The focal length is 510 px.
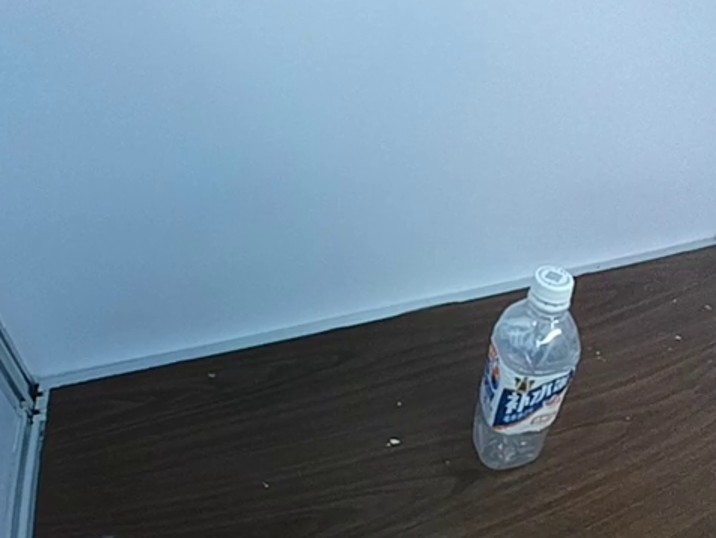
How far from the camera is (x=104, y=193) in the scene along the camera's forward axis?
450 mm

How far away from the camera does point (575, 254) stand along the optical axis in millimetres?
704

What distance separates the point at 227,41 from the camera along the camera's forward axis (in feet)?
1.367

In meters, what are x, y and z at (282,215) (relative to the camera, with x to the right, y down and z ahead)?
(-0.079, -0.056, 0.527)

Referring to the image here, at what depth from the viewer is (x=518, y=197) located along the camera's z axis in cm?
61.3

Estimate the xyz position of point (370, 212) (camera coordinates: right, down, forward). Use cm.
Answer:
(1.3, -6.2, 55.9)

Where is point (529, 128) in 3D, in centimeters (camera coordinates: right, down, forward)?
(20.2, -16.8, 56.4)

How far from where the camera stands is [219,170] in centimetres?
47.9

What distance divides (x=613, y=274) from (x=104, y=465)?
27.74 inches

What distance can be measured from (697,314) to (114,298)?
758 millimetres

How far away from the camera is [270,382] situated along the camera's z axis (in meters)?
0.521

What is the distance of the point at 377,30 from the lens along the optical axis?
1.487 ft

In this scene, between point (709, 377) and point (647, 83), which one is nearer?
point (709, 377)

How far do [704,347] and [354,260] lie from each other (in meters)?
0.474

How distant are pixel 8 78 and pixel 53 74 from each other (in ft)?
0.145

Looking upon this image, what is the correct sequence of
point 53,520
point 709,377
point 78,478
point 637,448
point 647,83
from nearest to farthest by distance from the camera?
point 53,520, point 78,478, point 637,448, point 709,377, point 647,83

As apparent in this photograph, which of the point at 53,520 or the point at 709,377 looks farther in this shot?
the point at 709,377

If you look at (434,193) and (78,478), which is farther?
(434,193)

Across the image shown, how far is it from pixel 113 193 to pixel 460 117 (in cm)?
36.9

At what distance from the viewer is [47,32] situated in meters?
0.354

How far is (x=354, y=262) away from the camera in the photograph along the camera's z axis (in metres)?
0.587

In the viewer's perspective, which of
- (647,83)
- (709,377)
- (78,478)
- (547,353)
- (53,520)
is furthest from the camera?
(647,83)

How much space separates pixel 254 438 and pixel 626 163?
0.604m
